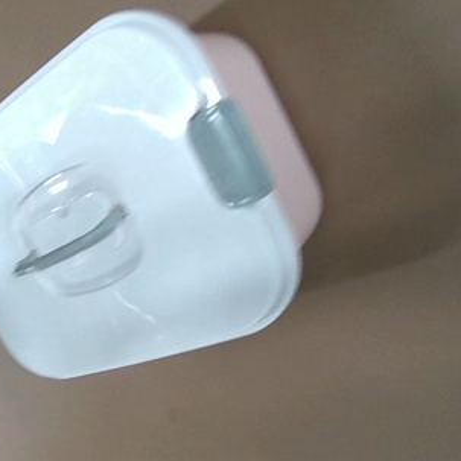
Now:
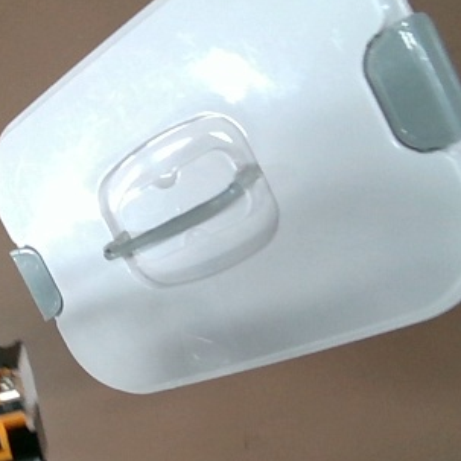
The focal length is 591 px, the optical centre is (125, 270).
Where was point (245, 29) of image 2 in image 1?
[104, 101]
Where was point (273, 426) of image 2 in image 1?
[190, 402]
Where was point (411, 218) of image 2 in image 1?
[230, 256]
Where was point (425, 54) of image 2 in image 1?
[231, 132]
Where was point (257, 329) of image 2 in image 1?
[135, 334]
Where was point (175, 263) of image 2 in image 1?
[73, 278]
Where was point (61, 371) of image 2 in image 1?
hidden
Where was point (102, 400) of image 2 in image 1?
hidden
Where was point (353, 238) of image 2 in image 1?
[193, 268]
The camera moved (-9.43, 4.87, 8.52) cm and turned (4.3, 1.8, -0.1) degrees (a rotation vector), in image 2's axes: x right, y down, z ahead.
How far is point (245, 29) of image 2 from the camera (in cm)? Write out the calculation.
Same point in image 1: (104, 101)
Lens distortion: small
Without the rotation = (104, 101) rotated by (-4.3, -1.8, 0.1) degrees = (86, 148)
Disparity in x = 86 - 245 = -159 px
Pixels from centre = 86 - 125 = -39 px
Depth = (focal length · move right - pixels from centre · move ahead) / disparity = (591 · (-9.43) - (-39) · 8.52) / (-159) = (-5573.13 - (-332.28)) / (-159) = -5240.85 / (-159) = 33.0 cm
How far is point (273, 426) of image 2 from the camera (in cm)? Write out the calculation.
Same point in image 1: (190, 402)
Lens distortion: small
Without the rotation = (190, 402) rotated by (-4.3, -1.8, 0.1) degrees = (172, 449)
Disparity in x = 172 - 273 = -101 px
Pixels from centre = 172 - 125 = 47 px
Depth = (focal length · move right - pixels from centre · move ahead) / disparity = (591 · (-9.43) - 47 · 8.52) / (-101) = (-5573.13 - 400.44) / (-101) = -5973.57 / (-101) = 59.1 cm
